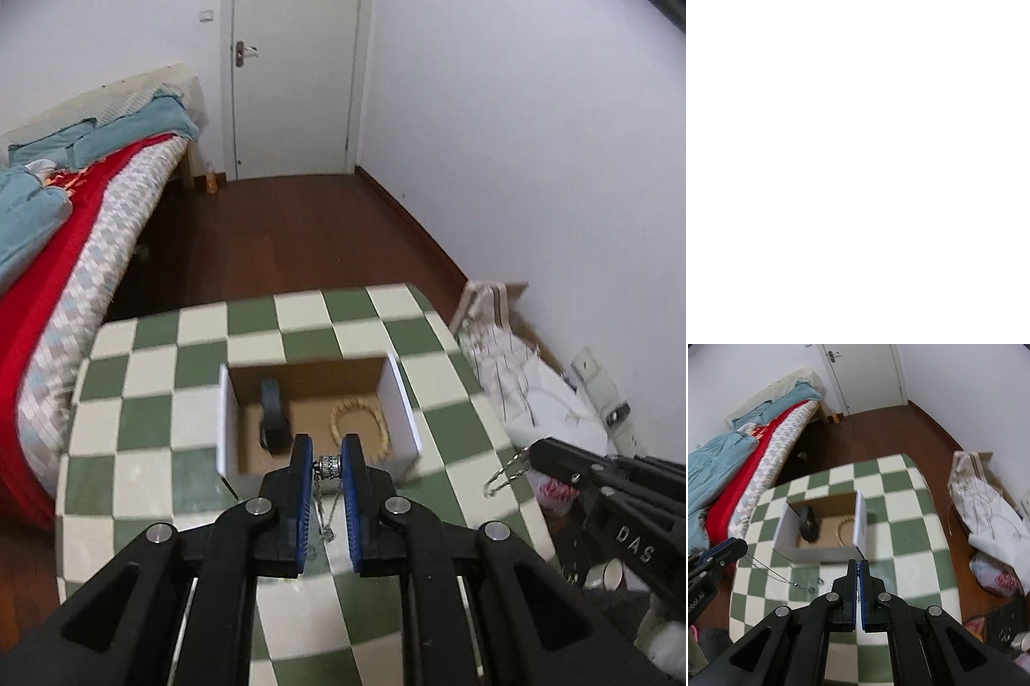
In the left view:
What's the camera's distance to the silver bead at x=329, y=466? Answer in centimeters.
12.9 cm
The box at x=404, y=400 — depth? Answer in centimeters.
31.0 cm
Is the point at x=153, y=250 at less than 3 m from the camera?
yes
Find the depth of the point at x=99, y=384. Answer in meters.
0.353 m
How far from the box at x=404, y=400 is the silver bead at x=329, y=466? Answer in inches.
7.6 in
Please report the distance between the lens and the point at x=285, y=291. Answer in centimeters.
121.0 cm
